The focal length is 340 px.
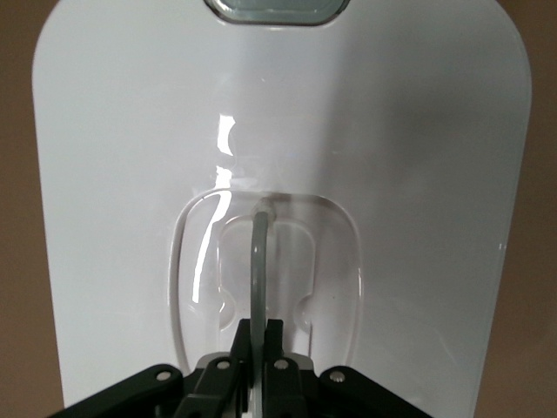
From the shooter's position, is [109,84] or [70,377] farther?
[70,377]

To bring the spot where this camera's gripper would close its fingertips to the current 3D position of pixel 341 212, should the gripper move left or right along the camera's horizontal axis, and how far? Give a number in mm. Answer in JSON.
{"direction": "right", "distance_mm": 47}

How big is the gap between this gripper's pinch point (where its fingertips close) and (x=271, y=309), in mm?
51

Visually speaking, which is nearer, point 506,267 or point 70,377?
point 506,267

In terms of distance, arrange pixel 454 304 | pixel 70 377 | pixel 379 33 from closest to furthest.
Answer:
pixel 379 33 → pixel 454 304 → pixel 70 377

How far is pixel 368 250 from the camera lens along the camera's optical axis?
20.8 centimetres

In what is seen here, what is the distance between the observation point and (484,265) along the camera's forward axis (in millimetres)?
211

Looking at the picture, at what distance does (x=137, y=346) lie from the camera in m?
0.229

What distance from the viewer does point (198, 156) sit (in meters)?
0.201

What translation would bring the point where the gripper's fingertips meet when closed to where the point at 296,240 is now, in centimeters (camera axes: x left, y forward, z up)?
(-2.0, 4.1, 4.5)

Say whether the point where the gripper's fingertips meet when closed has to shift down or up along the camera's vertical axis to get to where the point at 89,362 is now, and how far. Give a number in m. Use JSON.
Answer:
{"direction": "down", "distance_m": 0.044}

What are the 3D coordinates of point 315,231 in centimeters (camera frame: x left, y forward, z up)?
(-2.1, 20.5, -1.1)

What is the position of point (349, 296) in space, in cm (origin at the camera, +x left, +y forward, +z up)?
(-4.3, 21.4, -5.3)

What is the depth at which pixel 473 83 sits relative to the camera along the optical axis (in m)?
0.182

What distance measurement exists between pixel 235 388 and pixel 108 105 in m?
0.168

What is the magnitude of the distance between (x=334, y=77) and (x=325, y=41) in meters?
0.019

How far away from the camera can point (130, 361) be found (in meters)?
0.232

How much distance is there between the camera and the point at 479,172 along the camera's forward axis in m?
0.196

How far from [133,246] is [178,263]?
0.101ft

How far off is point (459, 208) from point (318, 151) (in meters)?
0.092

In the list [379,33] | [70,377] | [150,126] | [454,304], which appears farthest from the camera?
[70,377]

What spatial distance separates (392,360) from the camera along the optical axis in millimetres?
223

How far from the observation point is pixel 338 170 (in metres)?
0.195

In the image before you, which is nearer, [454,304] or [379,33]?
[379,33]

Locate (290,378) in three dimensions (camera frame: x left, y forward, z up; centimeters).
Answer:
(-0.3, 11.0, -5.4)

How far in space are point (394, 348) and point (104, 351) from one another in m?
0.199

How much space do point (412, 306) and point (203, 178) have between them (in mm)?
155
